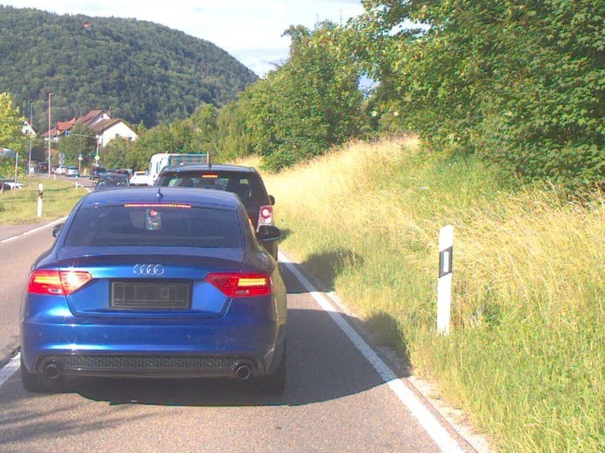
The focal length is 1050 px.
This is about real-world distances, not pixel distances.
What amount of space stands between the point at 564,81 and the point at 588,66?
2.80ft

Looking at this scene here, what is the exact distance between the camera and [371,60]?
91.7ft

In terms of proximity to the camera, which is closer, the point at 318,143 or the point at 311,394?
the point at 311,394

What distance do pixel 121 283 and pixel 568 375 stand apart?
301cm

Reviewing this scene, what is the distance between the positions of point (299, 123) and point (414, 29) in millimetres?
29221

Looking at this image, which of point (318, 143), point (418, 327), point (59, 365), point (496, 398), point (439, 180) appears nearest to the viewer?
point (59, 365)

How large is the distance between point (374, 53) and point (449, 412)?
1931cm

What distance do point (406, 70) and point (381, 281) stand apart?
1422 centimetres

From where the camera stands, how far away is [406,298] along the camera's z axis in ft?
37.7

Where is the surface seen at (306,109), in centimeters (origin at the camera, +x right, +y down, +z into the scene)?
(20, -607, 5710)

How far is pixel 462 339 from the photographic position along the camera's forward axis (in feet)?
30.0

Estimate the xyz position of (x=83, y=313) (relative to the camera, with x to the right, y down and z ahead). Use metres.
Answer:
(-1.36, 0.52, 6.52)

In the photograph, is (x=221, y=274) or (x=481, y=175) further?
(x=481, y=175)

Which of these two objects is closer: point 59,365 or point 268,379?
point 59,365

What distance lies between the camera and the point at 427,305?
11.4 metres

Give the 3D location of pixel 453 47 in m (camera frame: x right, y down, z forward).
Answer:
(3.43, -3.87, 23.95)

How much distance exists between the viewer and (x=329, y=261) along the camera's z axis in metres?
16.5

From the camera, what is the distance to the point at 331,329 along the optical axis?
1063cm

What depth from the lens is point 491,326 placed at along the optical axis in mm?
10068

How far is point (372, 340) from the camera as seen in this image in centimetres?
1007

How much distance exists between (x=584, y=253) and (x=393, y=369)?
4.44 m

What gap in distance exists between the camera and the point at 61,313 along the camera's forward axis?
650cm

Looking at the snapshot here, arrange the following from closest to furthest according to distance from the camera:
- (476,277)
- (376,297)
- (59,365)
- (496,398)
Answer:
1. (59,365)
2. (496,398)
3. (376,297)
4. (476,277)
